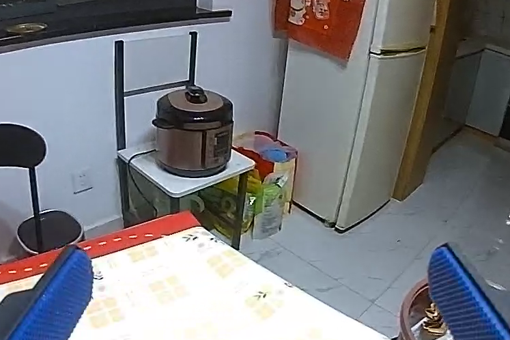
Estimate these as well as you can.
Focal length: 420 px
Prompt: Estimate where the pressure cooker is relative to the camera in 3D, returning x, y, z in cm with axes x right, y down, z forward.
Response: (-21.7, -2.7, 134.3)

